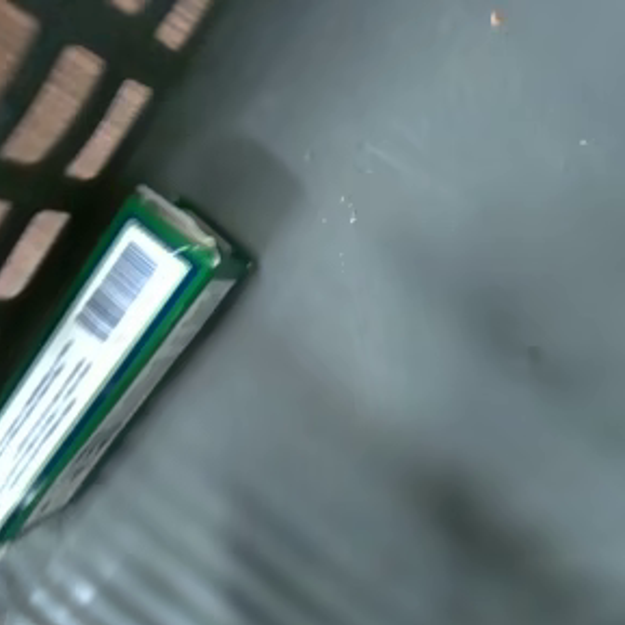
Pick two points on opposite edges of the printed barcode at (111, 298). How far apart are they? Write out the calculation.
Real size ≈ 2.3 cm
Endpoints: (89, 332), (144, 252)
Size in the image = √((144 − 89)² + (332 − 252)²) = 97 px
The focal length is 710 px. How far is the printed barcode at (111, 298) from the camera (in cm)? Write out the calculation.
Depth = focal length × real size ÷ size in the image = 710 × 2.3 ÷ 97 = 16.8 cm
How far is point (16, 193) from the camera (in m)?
0.15
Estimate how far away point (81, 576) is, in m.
0.21
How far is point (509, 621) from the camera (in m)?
0.21
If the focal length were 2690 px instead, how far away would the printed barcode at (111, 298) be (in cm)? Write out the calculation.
Depth = focal length × real size ÷ size in the image = 2690 × 2.3 ÷ 97 = 63.8 cm
